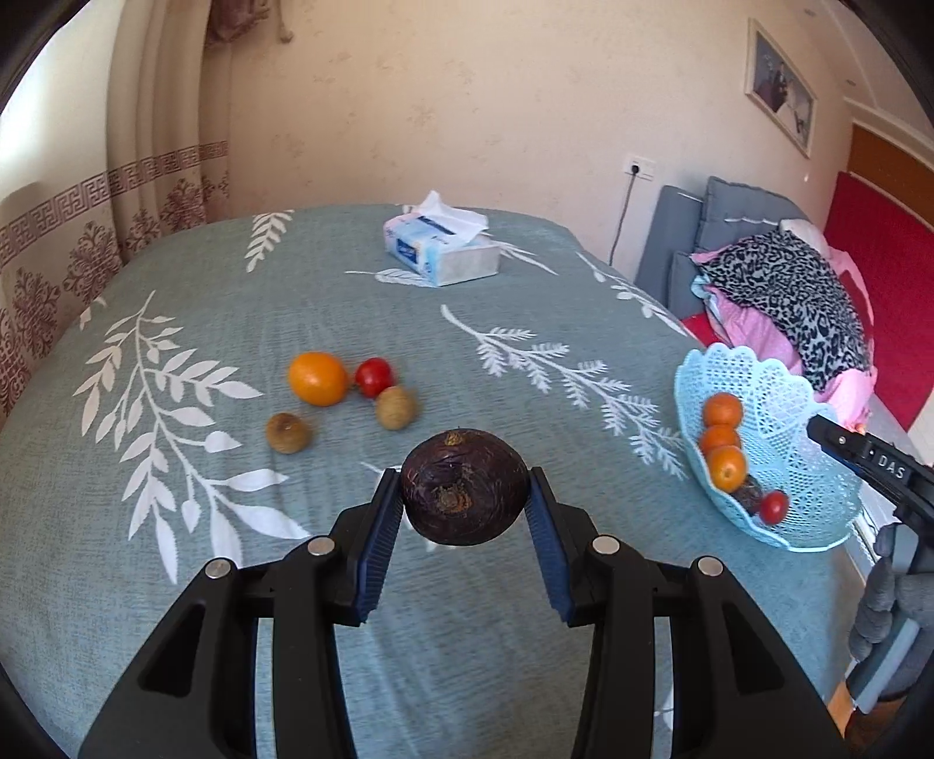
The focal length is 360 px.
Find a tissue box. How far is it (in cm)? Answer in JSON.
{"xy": [441, 250], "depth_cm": 36.4}
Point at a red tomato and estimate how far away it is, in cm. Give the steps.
Position in the image: (375, 376)
Opposite edges: (358, 387), (390, 365)
Size in pixels = √((390 − 358)² + (387 − 365)²) = 39 px
Physical size ≈ 2.7 cm
Depth = focal length × physical size ÷ size in pixels = 360 × 2.7 ÷ 39 = 24.9 cm
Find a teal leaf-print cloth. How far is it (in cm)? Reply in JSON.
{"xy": [204, 525], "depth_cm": 15.7}
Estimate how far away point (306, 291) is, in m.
0.348
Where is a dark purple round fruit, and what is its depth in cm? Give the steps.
Position in the image: (463, 488)
Opposite edges: (400, 487), (529, 487)
Size in pixels = 529 − 400 = 129 px
Physical size ≈ 4.1 cm
Depth = focal length × physical size ÷ size in pixels = 360 × 4.1 ÷ 129 = 11.4 cm
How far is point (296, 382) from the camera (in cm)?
22.9
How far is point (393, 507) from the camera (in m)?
0.105
